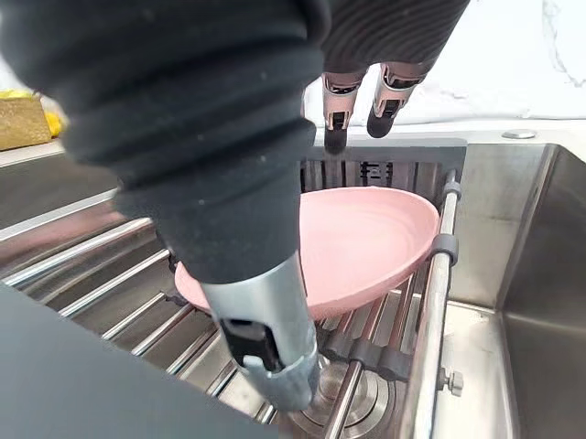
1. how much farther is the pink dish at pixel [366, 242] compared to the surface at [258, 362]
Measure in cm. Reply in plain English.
Approximately 17.8 cm.
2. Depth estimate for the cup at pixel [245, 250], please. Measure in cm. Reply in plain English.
I can't spot any cup.
